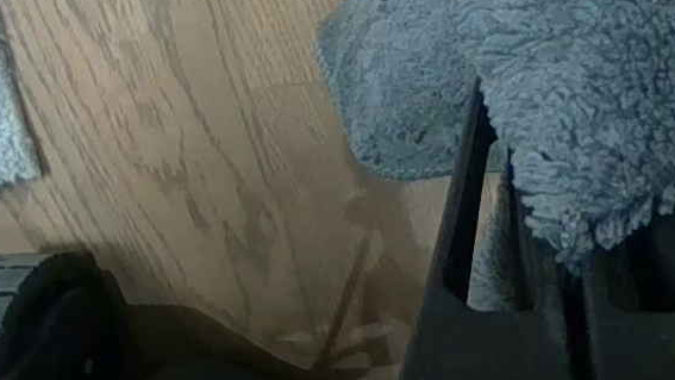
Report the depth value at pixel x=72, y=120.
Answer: It's 0.538 m away.
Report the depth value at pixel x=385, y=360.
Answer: It's 0.590 m away.
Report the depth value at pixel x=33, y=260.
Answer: It's 0.532 m away.
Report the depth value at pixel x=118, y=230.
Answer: It's 0.574 m away.
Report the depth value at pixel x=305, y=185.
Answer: It's 0.530 m away.
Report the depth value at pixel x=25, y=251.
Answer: It's 0.597 m away.
